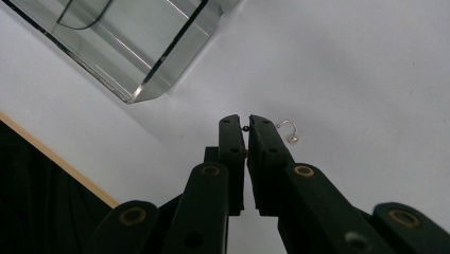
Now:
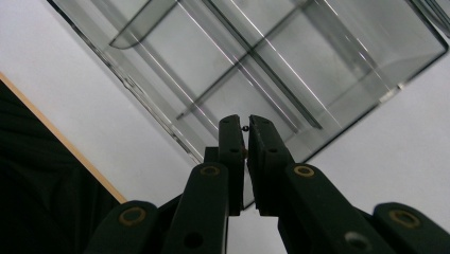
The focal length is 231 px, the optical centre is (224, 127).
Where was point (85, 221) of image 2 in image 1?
[39, 199]
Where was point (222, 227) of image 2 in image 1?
on the gripper
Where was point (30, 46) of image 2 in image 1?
out of view
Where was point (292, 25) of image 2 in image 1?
out of view
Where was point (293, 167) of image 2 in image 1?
on the gripper
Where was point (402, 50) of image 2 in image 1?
out of view
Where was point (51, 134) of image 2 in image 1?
out of view
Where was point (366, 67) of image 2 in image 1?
out of view
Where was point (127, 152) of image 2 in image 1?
[36, 91]
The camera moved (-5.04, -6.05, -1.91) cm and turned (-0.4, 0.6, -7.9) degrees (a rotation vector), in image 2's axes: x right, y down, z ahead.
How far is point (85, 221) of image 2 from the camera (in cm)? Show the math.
In image 1: (39, 199)
Lens distortion: small
Corrected for the turn = (39, 199) rotated by (0.4, -0.6, 7.9) degrees = (27, 171)
Parallax in x = 27 − 85 = -58 px
Pixels from centre = 27 − 224 = -197 px
Depth = (focal length × move right − pixels from centre × move ahead) / parallax = (231 × (-5.04) − (-197) × (-1.91)) / (-58) = (-1164.24 − 376.27) / (-58) = -1540.51 / (-58) = 26.6 cm
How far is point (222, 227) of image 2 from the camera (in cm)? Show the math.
In image 1: it moves with the camera, so can't triangulate
Estimated depth ≈ 5.0 cm
